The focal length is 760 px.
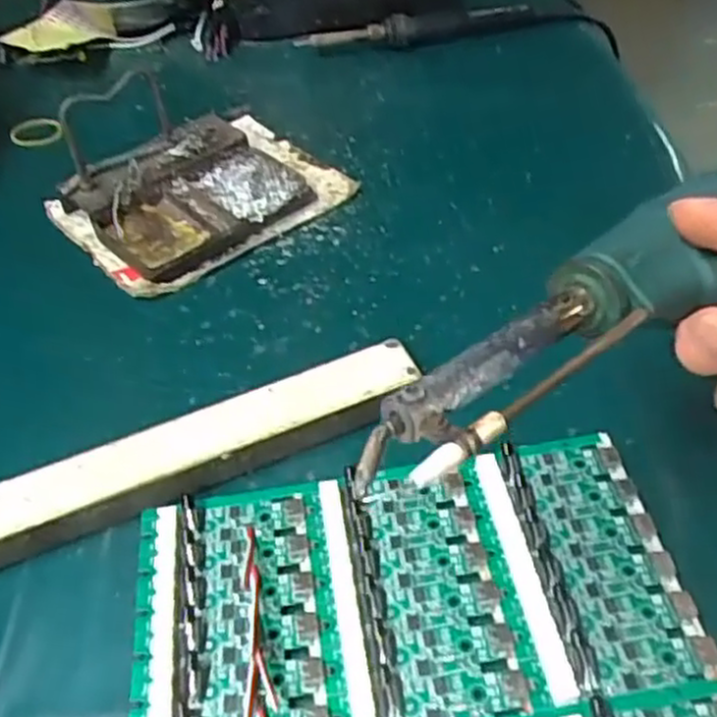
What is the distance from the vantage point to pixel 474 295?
0.386 meters

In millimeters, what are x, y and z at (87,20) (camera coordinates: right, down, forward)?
(-216, -270, 607)

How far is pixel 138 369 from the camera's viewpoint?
1.185 feet

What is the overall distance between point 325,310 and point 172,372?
0.081 metres

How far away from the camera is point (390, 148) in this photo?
48.1 cm

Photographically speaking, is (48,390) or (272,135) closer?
(48,390)

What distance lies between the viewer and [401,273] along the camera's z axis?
1.315 feet

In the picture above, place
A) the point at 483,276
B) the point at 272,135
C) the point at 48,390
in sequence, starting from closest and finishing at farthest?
the point at 48,390 < the point at 483,276 < the point at 272,135

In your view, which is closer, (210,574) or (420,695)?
(420,695)

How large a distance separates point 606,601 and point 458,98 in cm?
39.2

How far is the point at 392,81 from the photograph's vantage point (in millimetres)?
544

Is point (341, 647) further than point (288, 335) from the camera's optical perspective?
No

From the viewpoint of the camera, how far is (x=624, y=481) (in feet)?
0.966

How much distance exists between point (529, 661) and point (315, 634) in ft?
0.235

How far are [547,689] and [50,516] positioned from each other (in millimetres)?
186

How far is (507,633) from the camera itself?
0.253 metres

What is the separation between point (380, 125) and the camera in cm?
50.2

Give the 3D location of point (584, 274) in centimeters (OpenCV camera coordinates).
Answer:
(7.2, -2.7, 24.0)

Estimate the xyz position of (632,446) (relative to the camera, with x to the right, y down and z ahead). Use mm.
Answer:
(112, 36, 311)

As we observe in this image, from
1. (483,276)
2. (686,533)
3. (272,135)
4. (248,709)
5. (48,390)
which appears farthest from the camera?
(272,135)

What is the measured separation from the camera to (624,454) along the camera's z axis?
30.9 centimetres

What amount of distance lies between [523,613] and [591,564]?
0.106 feet

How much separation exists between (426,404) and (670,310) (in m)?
0.093
